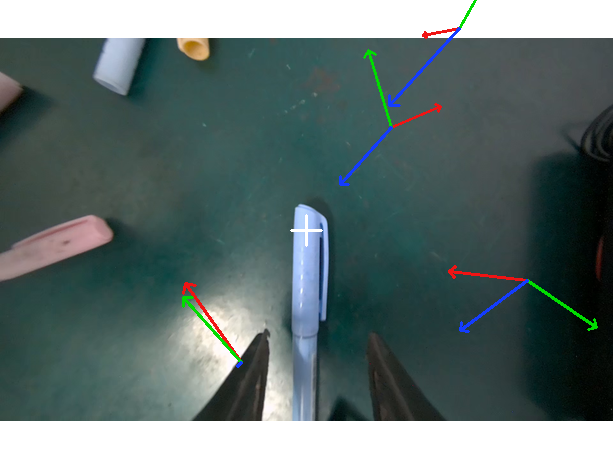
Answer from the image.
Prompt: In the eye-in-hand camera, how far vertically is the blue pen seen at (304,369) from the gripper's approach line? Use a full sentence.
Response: The up/down move of the end effector in its own frame that lines it up with the blue pen seen at (304,369) is 1.8 centimetres down.

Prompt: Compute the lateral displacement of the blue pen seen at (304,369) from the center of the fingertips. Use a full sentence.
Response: Lining my fingers up with the blue pen seen at (304,369) takes a sideways move of 0.5 centimetres left.

